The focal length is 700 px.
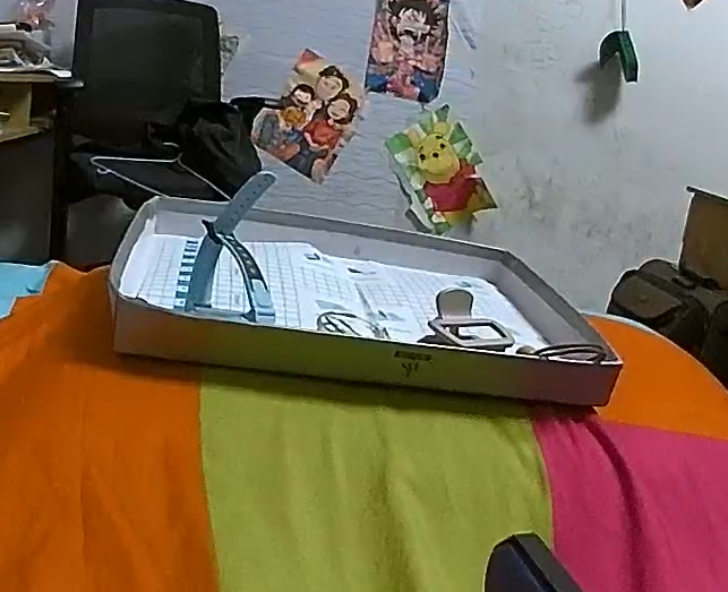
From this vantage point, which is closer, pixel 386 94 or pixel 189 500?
pixel 189 500

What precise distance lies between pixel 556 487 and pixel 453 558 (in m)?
0.094

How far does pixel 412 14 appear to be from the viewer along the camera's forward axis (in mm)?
2202

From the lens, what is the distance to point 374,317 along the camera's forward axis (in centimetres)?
52.4

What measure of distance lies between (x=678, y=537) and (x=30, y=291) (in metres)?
0.626

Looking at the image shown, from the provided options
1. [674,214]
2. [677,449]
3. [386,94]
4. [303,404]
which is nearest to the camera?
[303,404]

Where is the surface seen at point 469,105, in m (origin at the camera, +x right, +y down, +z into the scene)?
(0.379, -0.643, 2.318)

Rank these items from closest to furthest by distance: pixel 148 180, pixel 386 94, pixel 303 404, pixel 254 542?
pixel 254 542 < pixel 303 404 < pixel 148 180 < pixel 386 94

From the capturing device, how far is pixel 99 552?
296mm

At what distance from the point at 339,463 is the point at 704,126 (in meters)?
2.651

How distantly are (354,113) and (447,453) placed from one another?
1.973m

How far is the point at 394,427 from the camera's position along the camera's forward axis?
1.366 feet

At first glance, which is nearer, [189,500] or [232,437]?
[189,500]

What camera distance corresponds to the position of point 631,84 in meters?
2.399

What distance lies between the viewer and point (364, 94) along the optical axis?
7.370 ft

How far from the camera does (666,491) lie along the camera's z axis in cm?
43.9

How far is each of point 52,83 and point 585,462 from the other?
158.8cm

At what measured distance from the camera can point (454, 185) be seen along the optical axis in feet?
7.822

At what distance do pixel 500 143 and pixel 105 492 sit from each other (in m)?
2.230

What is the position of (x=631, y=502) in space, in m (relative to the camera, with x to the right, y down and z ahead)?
(0.182, 0.129, 0.424)

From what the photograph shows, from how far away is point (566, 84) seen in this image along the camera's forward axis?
235.7cm

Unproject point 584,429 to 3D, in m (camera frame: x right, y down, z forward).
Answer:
(0.157, 0.089, 0.464)

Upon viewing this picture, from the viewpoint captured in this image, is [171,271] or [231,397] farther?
[171,271]
